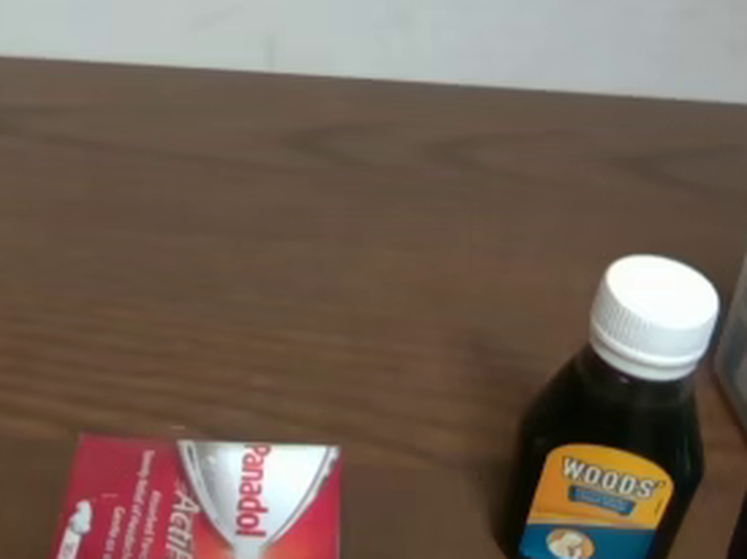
Is the bottle at pixel <607, 454> lost if only the left half of the frame is kept? yes
The white cap at pixel <656, 305> should sit in the middle of the final image. Trimming is not allowed, only adding canvas: which side, right or left? right
Would the white cap at pixel <656, 305> mostly fit inside a crop of the image's left half? no
